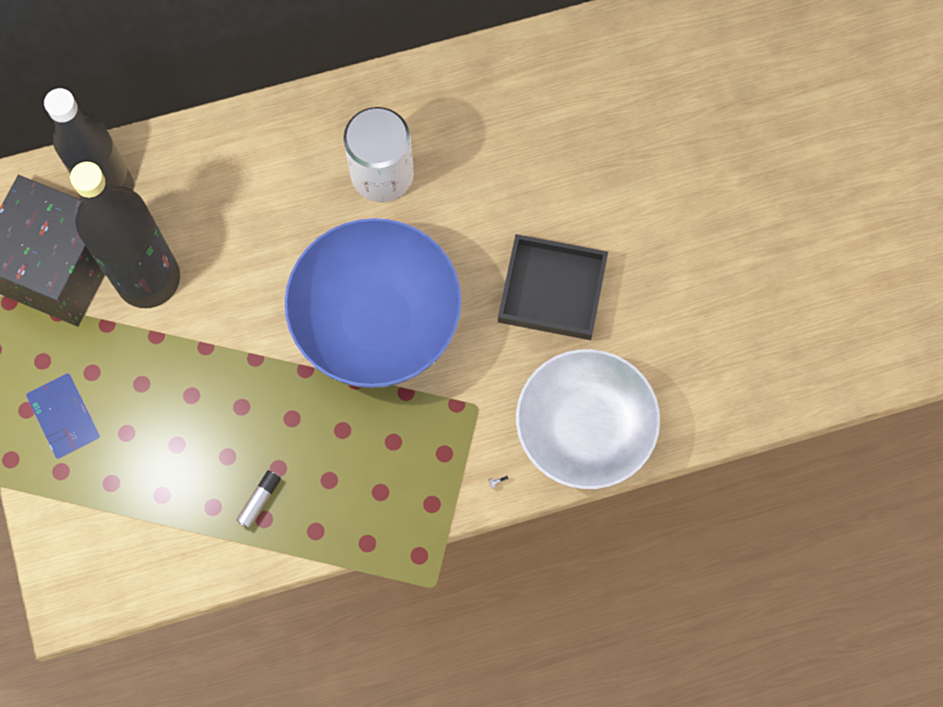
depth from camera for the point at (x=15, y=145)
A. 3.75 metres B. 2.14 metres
B
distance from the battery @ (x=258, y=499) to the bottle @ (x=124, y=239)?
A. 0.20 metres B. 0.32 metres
B
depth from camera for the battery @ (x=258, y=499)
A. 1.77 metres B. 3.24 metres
A
